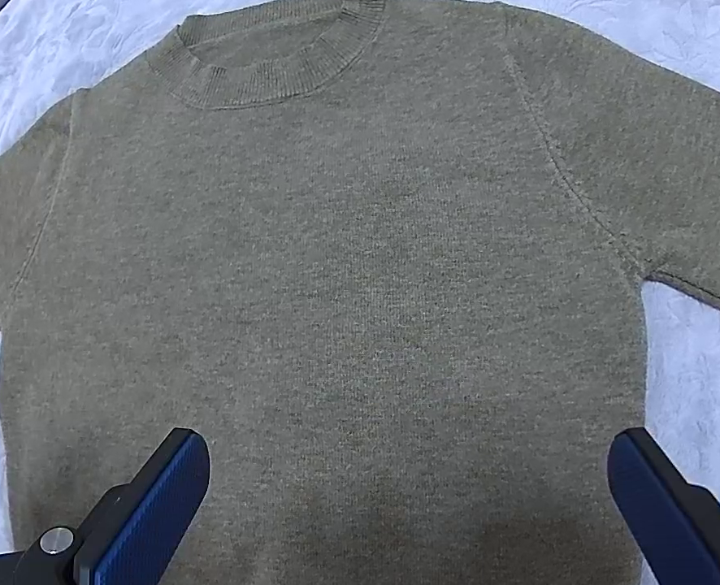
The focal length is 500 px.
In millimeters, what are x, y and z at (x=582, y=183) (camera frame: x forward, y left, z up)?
(251, -121, 61)

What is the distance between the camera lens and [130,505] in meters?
0.08

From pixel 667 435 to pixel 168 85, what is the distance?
383mm

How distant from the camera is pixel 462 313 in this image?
0.25 m

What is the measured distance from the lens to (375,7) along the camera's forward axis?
29.4 cm

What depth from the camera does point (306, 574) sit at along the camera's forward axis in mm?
225

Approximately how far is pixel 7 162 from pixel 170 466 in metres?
0.38

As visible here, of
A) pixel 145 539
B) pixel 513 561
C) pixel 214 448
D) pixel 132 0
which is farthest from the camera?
pixel 132 0

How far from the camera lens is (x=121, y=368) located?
0.28 meters

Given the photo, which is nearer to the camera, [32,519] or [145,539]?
[145,539]

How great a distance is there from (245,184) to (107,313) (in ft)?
0.39

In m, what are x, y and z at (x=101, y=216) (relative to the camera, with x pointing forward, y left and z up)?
(0.304, 0.175, 0.051)

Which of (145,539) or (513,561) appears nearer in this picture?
(145,539)

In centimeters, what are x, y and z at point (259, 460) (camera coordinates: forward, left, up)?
(24.4, 5.3, -8.6)

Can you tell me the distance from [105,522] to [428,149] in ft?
0.80

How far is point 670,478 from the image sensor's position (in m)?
0.08

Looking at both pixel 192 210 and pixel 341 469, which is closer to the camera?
pixel 341 469

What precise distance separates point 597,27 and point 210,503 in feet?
1.24

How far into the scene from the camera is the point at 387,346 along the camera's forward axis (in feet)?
0.81

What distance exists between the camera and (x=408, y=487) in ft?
0.75

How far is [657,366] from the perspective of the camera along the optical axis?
0.733 feet

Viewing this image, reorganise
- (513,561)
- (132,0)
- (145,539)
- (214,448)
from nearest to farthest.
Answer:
(145,539), (513,561), (214,448), (132,0)

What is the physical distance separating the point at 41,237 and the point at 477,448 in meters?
0.32
